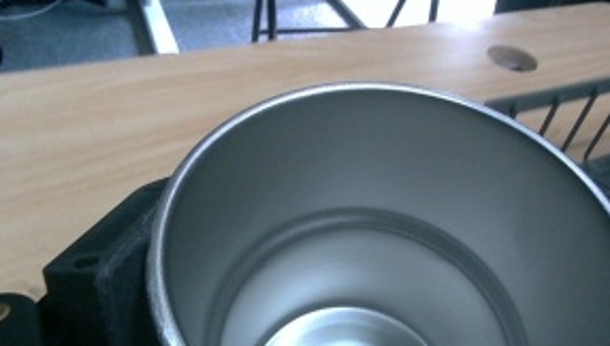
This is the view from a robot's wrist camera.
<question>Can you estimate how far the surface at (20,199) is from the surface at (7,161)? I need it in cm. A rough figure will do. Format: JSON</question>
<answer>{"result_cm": 4}</answer>
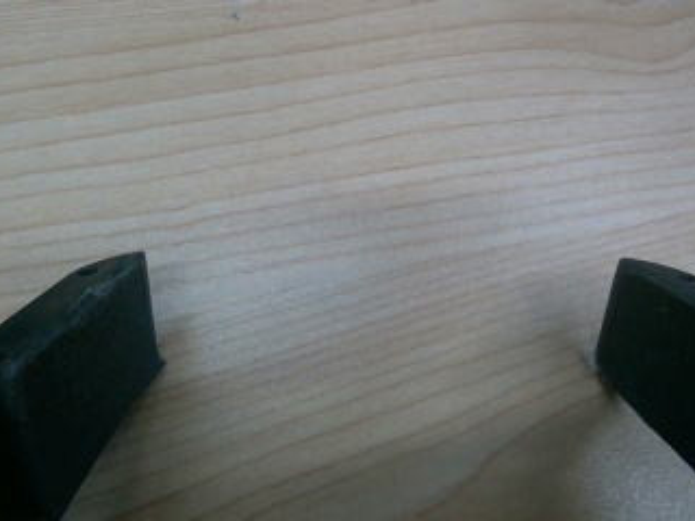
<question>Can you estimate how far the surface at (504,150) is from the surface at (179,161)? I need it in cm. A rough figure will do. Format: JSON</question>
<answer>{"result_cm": 8}</answer>
